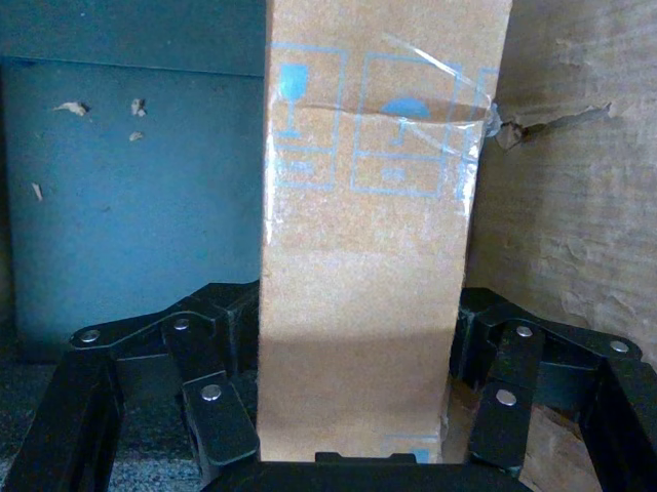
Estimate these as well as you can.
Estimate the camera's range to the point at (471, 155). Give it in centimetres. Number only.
11.1
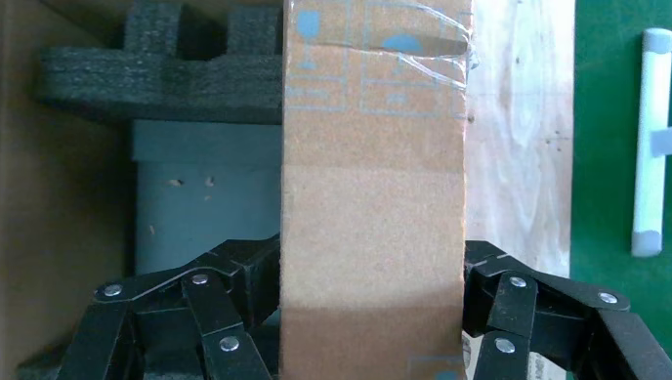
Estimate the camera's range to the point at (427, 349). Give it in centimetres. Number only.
11.7
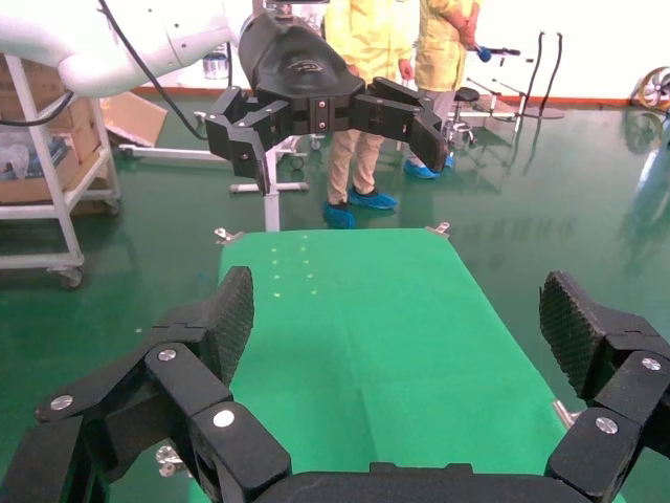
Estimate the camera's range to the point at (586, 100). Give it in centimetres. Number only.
415.9
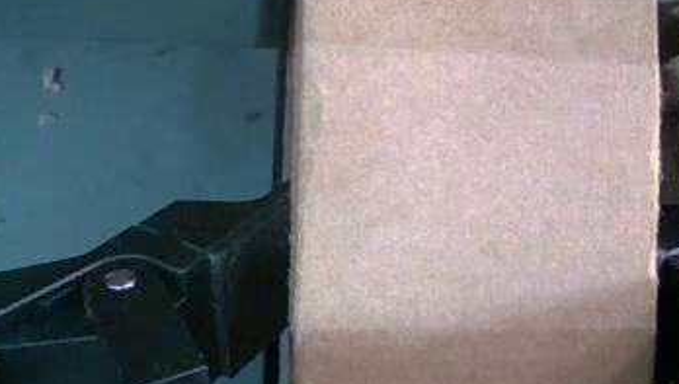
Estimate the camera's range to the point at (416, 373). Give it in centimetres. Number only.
11.9
